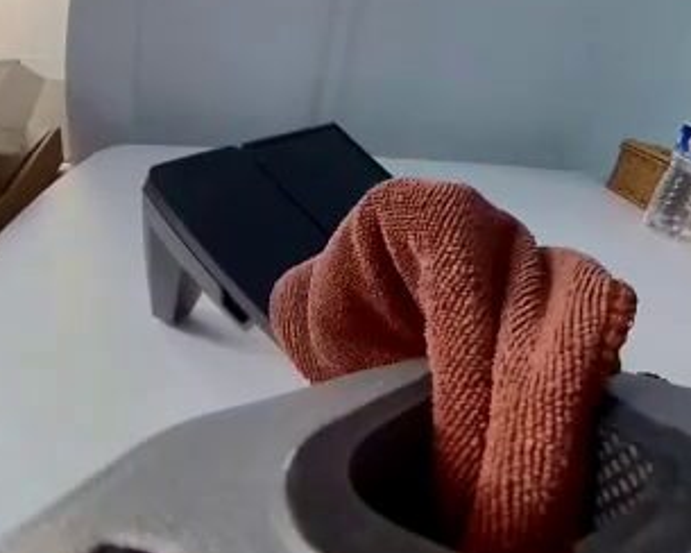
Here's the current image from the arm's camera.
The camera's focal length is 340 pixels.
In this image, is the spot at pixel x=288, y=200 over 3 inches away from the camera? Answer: yes
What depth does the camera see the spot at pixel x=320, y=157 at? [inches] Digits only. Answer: 7.0
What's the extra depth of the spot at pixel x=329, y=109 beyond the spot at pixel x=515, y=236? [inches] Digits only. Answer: 16.2
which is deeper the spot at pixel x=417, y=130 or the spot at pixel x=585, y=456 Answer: spot at pixel x=417, y=130
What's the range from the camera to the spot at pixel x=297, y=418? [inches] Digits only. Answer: 3.5
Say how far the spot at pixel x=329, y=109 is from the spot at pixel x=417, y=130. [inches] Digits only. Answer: 6.1
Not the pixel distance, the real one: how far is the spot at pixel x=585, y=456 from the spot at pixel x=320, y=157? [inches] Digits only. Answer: 6.7
